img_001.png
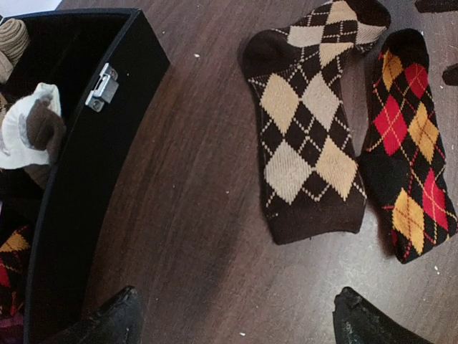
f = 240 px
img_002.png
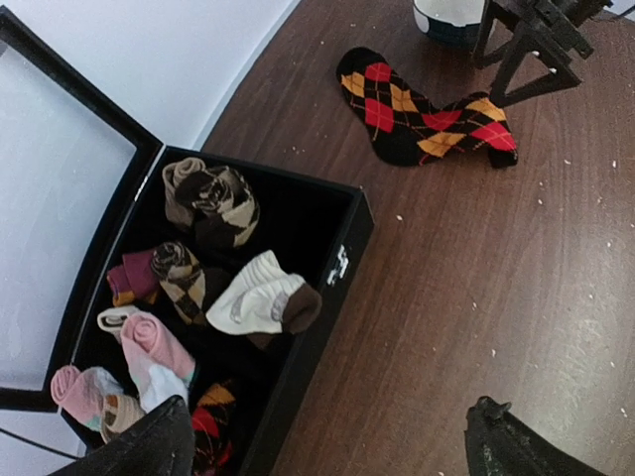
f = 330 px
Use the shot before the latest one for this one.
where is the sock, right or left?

right

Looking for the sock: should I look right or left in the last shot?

right

